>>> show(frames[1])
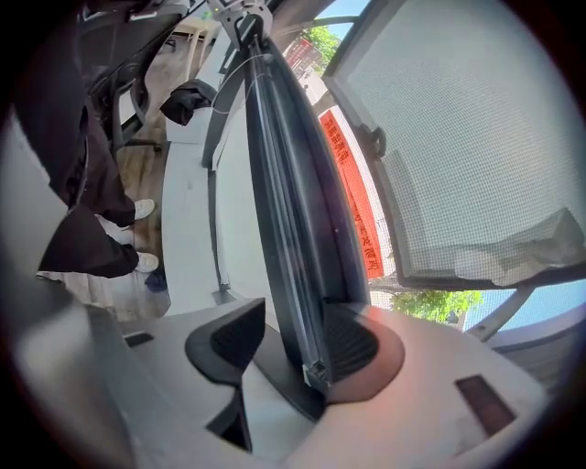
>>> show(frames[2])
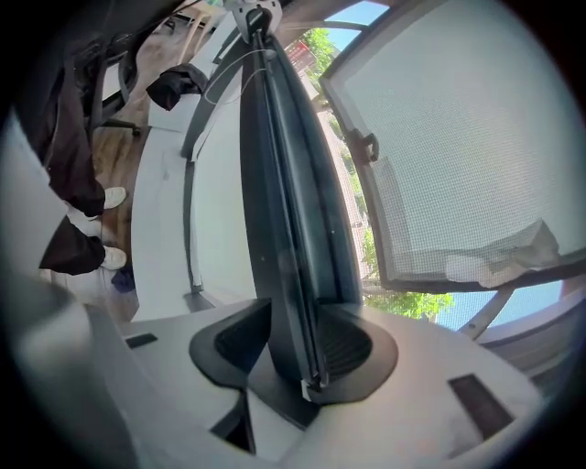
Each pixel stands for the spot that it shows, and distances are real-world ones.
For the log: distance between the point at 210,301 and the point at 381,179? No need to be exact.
approximately 0.77 metres

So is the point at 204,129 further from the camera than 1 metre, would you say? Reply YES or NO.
NO

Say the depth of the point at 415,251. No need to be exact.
approximately 0.27 metres

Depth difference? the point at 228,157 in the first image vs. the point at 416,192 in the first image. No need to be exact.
approximately 0.38 metres

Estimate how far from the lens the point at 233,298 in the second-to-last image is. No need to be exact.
approximately 0.60 metres

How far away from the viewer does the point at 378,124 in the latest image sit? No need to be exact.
approximately 0.30 metres

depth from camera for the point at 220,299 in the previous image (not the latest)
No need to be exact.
approximately 0.65 metres

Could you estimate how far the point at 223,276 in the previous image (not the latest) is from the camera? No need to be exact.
approximately 0.78 metres

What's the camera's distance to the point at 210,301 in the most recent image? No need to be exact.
approximately 0.51 metres

